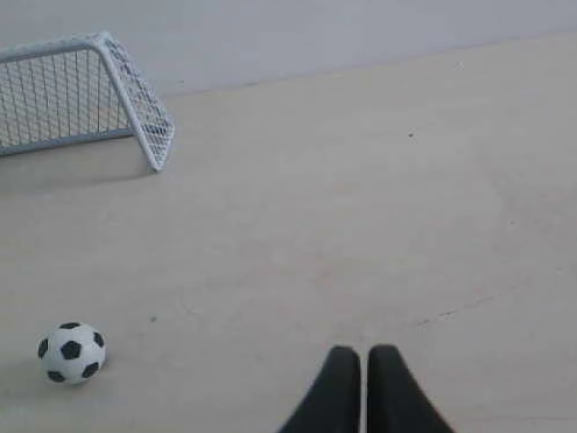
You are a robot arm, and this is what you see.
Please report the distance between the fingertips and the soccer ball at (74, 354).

About 0.265m from the soccer ball at (74, 354).

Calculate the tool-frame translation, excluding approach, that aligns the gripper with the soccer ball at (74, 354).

It's 0.162m left and 0.105m down in the gripper's frame.

